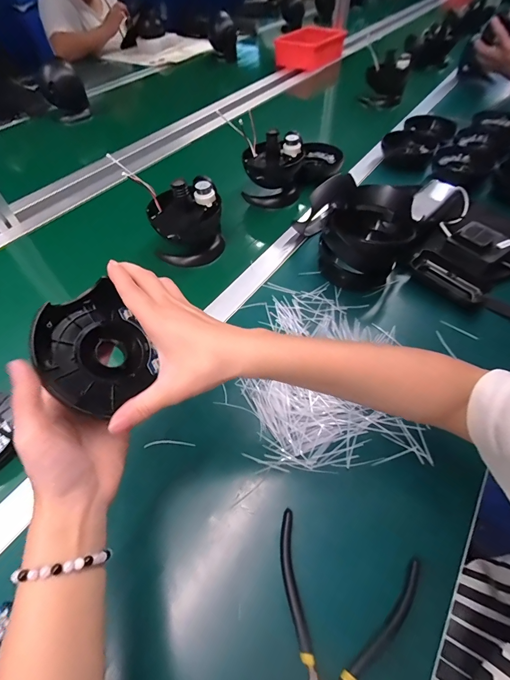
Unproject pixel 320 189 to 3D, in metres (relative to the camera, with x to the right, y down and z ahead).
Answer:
(0.099, -0.229, 0.497)

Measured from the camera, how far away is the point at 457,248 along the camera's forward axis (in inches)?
19.54

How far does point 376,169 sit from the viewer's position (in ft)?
2.398

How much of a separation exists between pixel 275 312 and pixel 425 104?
1.352 metres

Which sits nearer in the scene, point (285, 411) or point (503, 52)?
point (285, 411)

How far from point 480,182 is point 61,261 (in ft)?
2.897

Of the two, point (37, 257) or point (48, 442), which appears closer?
point (48, 442)

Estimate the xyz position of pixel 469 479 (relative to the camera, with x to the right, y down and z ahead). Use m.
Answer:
(0.213, 0.139, 0.325)

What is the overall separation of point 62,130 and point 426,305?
126.4 centimetres

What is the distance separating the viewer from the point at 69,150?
44.75 inches

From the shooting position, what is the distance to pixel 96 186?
0.659 metres

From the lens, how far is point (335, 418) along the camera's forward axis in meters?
0.370

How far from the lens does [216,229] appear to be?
578mm

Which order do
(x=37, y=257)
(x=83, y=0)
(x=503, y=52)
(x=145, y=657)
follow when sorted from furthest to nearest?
(x=83, y=0) → (x=503, y=52) → (x=37, y=257) → (x=145, y=657)

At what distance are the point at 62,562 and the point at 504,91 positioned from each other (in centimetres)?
150.0

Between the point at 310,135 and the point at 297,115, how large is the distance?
109mm

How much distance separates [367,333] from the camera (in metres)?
0.441

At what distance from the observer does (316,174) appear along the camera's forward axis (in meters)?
0.689

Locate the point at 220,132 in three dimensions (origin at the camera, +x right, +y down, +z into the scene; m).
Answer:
(-0.085, -0.506, 0.794)

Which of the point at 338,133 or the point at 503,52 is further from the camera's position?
the point at 338,133

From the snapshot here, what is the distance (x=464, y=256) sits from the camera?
490 mm

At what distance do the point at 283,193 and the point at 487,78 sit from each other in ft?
2.972

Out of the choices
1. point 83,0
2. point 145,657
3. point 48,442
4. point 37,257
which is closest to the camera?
point 48,442
